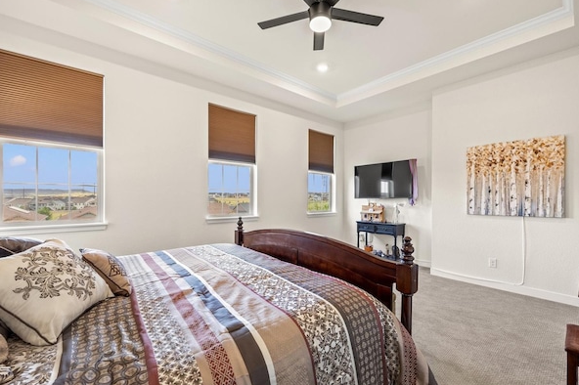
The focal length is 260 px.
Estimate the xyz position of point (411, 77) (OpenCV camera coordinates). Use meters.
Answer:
(1.78, -1.68, 3.75)

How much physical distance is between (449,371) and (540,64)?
12.1 ft

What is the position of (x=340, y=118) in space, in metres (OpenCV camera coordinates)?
(1.09, -1.55, 5.43)

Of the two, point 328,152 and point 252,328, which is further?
point 328,152

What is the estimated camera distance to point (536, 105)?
3125 mm

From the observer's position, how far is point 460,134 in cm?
376

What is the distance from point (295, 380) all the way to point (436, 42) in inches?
146

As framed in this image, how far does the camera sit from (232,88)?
3973 millimetres

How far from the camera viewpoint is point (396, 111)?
15.9 ft

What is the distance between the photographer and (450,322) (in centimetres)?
240

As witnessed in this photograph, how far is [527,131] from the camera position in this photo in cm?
318

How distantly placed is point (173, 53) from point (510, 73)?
4227 mm

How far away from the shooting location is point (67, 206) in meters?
2.82

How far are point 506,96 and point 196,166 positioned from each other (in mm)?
4255

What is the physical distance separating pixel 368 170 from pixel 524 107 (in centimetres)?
243

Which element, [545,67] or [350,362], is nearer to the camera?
[350,362]

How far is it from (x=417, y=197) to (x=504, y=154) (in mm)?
1423

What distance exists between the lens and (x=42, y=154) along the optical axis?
2703 mm

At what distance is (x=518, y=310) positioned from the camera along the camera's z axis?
2.66 metres

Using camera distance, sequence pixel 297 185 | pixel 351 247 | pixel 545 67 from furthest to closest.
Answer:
pixel 297 185, pixel 545 67, pixel 351 247

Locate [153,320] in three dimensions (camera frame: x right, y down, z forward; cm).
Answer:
(-56, 53, 107)

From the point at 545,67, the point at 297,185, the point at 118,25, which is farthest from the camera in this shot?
the point at 297,185

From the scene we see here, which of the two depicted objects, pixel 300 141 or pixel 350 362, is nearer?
pixel 350 362
